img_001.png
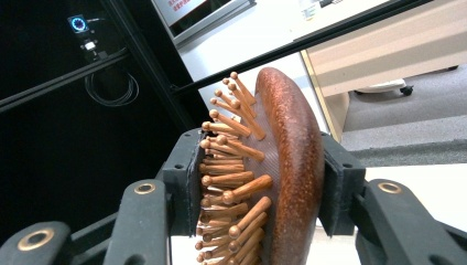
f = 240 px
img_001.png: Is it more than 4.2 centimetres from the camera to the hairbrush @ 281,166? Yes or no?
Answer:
Yes.
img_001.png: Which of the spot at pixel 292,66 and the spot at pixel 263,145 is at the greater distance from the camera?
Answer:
The spot at pixel 292,66.
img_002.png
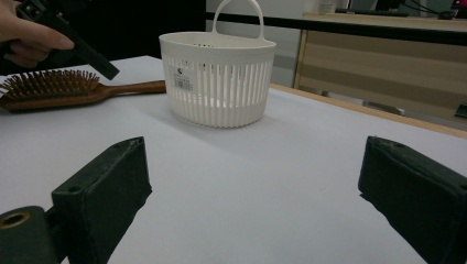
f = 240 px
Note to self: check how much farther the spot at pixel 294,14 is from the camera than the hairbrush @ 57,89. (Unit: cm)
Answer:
Approx. 100.9 centimetres.
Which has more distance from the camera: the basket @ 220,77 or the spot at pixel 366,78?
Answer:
The spot at pixel 366,78.
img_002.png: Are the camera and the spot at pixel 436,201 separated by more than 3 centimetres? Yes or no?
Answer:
Yes.
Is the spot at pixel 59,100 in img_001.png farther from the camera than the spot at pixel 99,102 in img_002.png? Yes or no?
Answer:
Yes.
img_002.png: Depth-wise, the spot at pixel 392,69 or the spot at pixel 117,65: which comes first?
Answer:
The spot at pixel 117,65.
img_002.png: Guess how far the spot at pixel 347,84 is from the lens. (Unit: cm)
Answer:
Approx. 134.9 centimetres.
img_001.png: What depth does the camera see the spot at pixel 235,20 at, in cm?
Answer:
Approx. 126.8 centimetres.
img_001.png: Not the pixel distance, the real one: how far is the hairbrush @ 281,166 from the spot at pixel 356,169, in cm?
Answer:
Approx. 2.5 centimetres.
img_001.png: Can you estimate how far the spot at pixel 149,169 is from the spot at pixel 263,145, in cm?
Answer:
Approx. 144.4 centimetres.
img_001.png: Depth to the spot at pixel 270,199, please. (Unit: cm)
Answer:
Approx. 8.3 centimetres.
